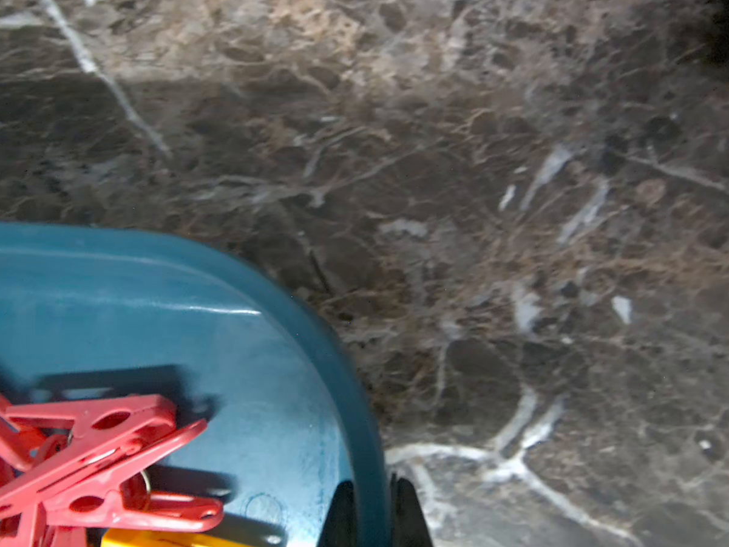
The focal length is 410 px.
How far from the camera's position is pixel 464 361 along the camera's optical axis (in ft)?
0.45

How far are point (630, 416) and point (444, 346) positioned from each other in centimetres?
6.3

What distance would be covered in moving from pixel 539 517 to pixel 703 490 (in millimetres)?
52

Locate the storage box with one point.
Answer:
(109, 280)

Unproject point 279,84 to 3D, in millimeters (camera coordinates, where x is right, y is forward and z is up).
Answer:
(-30, 141, 61)

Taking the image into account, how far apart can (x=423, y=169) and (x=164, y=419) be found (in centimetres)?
11.0

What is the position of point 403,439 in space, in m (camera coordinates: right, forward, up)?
(0.013, 0.139, -0.052)

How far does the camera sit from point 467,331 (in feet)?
0.45

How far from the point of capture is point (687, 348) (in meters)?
0.13

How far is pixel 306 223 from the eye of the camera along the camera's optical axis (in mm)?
141

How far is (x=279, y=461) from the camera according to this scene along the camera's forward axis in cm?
13.1

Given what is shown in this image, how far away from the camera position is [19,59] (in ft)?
0.49

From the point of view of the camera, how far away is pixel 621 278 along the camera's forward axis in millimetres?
132

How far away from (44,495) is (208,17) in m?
0.15

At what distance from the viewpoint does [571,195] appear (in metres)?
0.13
